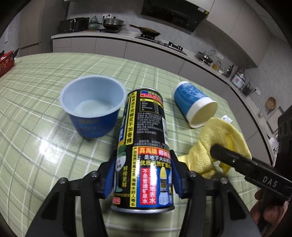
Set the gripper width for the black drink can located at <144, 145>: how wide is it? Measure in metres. 0.046 metres
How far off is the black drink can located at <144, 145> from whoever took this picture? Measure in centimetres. 8.7 centimetres
